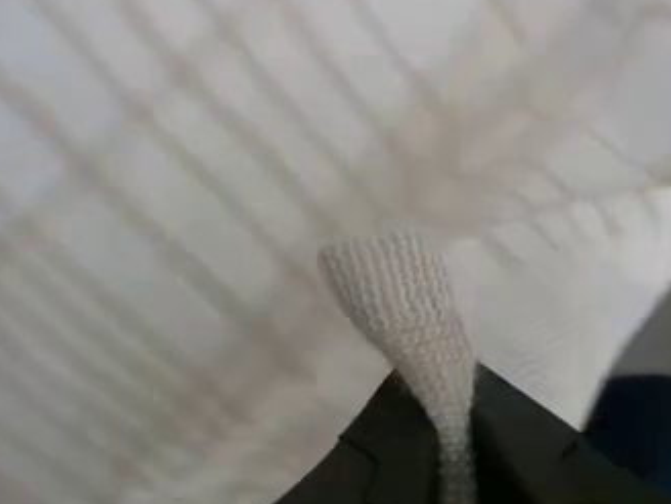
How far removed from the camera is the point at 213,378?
214 mm

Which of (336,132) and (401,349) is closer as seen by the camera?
(401,349)

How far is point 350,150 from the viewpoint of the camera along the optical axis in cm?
24.3

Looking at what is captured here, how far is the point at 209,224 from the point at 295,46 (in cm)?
6.9

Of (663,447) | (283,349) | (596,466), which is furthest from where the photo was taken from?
(663,447)

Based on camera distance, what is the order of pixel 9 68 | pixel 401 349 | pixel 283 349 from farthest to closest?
1. pixel 283 349
2. pixel 9 68
3. pixel 401 349

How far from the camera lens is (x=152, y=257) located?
20.0 centimetres

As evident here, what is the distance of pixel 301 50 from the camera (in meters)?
0.230

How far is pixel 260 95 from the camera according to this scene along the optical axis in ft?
0.722

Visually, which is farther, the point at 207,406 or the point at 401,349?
the point at 207,406

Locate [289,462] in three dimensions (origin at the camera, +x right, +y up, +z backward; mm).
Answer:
(-15, -69, -218)

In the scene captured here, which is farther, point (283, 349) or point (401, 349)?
point (283, 349)

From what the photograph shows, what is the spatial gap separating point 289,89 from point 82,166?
7.4 centimetres

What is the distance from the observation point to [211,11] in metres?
0.209

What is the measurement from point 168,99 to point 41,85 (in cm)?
3.6

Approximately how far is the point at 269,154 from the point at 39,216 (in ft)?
0.244

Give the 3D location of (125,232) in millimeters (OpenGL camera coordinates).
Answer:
(-61, 6, -196)

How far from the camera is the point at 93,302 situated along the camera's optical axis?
0.626 feet

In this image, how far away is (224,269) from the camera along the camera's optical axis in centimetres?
21.4

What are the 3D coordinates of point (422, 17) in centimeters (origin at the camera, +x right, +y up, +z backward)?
(3.5, 9.4, -26.5)

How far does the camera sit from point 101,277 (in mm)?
192

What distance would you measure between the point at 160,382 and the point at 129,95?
3.38 inches

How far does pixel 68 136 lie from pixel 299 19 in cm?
8.9
